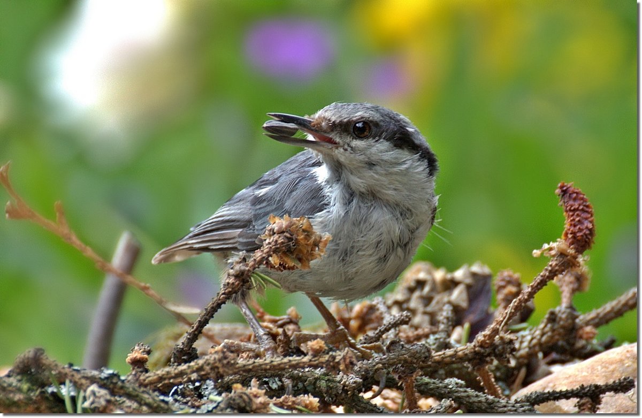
From the camera, how far is the dried twig located at column 109, row 304 in cm? Number only. 28.9
From the camera, how far is the surface at column 434, row 97 in cm? Number only. 34.0
From the camera, how far is the bird located at column 337, row 200 in cm? Number only. 27.3
From the camera, how far is the surface at column 498, row 78 in cm? Number only. 34.5
From the camera, how far is the surface at column 111, row 6 in cm? Number only. 30.5
